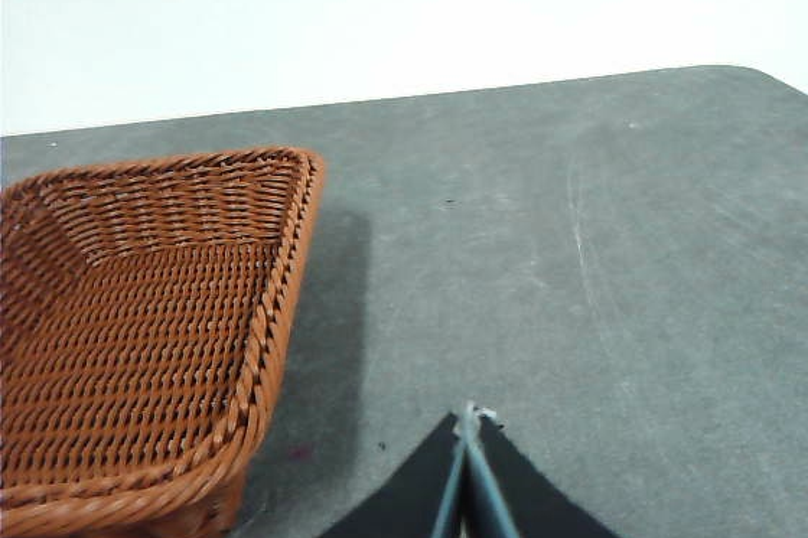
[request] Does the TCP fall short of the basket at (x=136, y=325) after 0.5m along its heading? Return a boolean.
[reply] false
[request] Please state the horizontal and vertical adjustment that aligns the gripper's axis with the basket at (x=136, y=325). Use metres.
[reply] left: 0.183m, then down: 0.069m
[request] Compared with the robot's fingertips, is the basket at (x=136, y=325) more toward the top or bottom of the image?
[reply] top
